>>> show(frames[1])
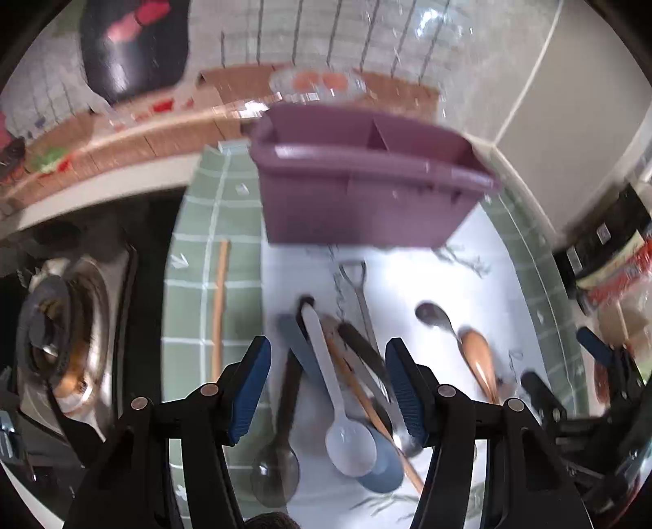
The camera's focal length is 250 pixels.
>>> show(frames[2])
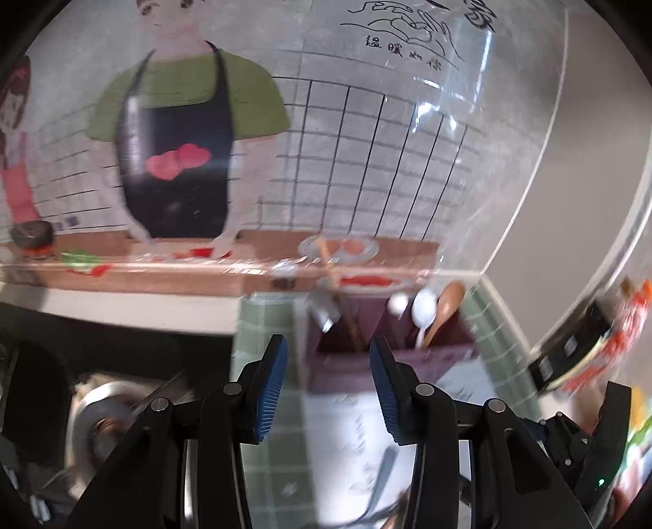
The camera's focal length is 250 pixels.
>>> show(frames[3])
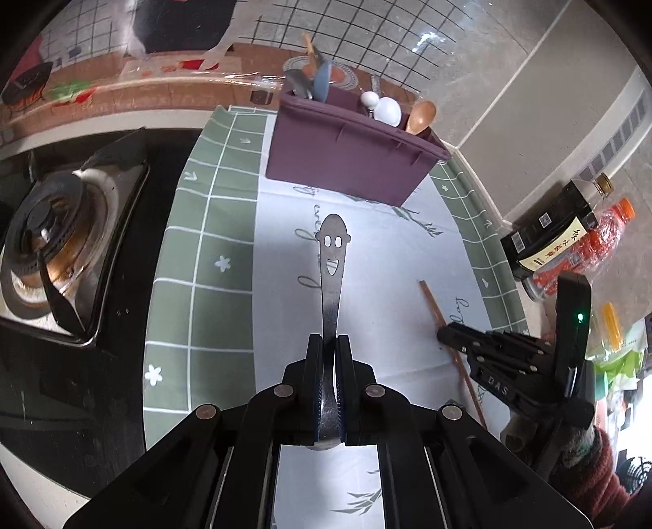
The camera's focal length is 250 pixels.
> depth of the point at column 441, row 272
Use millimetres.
292
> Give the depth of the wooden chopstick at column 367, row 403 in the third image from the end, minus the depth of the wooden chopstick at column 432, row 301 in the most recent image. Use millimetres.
-96
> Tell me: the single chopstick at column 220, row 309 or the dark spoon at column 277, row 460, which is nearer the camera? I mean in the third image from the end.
dark spoon
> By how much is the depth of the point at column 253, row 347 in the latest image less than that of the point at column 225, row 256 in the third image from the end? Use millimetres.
32
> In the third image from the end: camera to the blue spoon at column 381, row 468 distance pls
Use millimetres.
135
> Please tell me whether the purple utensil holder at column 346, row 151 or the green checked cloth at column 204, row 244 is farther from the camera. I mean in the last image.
purple utensil holder
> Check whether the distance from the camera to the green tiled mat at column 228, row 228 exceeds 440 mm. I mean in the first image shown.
no
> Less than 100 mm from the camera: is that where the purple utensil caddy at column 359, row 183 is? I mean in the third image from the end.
no
